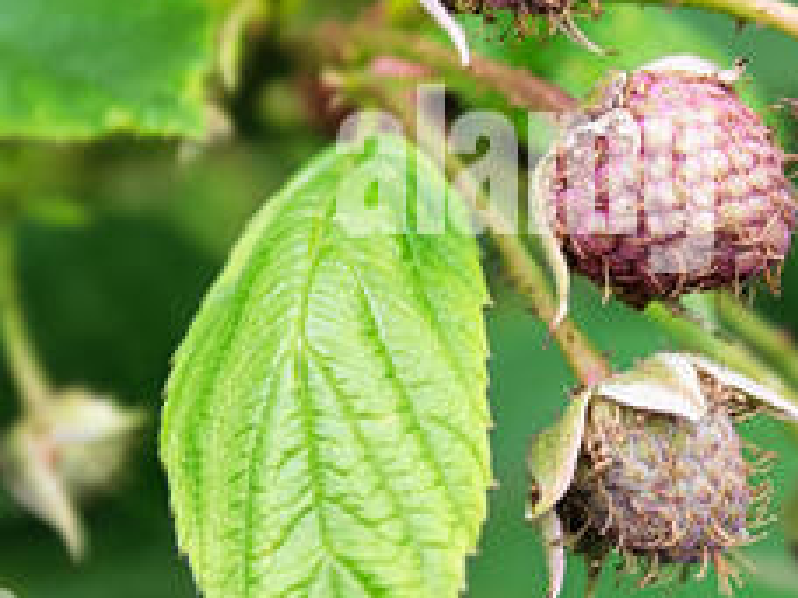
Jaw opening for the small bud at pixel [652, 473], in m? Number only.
0.015

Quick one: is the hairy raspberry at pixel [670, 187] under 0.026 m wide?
Yes

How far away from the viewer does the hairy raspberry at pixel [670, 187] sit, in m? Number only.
0.172

